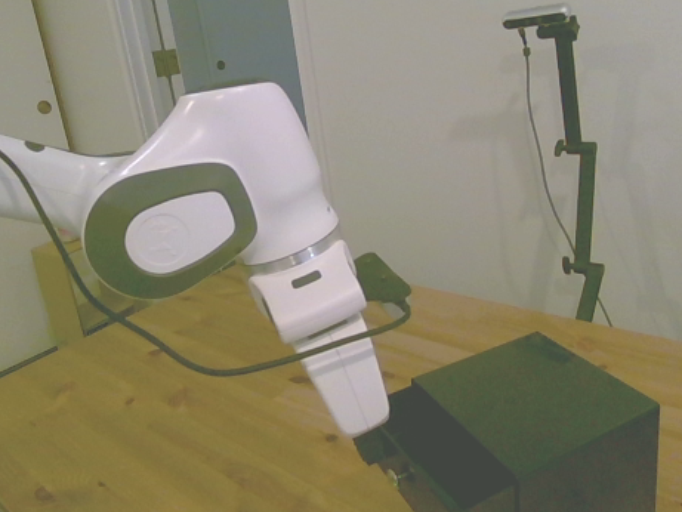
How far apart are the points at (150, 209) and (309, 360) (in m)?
0.143
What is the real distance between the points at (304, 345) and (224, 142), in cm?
14.8
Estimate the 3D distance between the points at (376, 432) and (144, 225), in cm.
27.3
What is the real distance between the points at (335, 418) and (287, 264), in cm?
11.0
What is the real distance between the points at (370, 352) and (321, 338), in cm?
3.4
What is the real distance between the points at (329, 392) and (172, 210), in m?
0.158
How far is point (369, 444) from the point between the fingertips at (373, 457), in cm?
2.5
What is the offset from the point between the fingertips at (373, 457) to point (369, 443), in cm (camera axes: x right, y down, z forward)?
-0.4, -2.0, -1.6
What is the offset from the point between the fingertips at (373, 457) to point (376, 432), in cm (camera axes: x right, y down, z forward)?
0.2, -3.0, -1.8
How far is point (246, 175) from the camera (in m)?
0.401
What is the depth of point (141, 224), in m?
0.363
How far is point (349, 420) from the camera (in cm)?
38.9
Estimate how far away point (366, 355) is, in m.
0.390
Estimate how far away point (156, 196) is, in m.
0.363
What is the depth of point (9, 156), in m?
0.433
